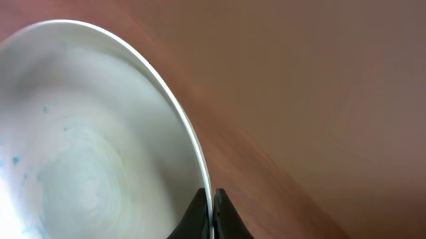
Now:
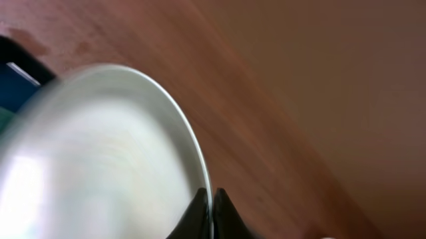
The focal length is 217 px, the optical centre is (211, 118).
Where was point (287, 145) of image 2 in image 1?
[257, 168]
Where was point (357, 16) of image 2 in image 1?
[299, 55]
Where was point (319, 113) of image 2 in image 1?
[281, 136]
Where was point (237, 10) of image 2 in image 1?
[200, 53]
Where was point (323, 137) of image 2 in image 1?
[288, 157]
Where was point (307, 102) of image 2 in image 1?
[269, 127]
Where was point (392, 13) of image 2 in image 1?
[324, 53]
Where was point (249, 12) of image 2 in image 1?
[212, 54]
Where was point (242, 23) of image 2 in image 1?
[206, 64]
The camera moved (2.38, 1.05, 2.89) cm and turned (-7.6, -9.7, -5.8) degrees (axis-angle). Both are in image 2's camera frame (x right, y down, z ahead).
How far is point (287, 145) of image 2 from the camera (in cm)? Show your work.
In image 1: (257, 168)
Lens distortion: small
Corrected for the turn = (257, 168) rotated by (7.6, 9.7, 5.8) degrees = (292, 146)
Parallax in x = 292 − 287 = 5 px, too small to triangulate
Depth by eye ≈ 56.0 cm
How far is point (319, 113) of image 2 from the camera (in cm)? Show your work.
In image 1: (281, 136)
Lens distortion: small
Corrected for the turn = (281, 136) rotated by (7.6, 9.7, 5.8) degrees = (323, 117)
Parallax in x = 323 − 319 = 4 px, too small to triangulate
Depth by eye ≈ 53.4 cm
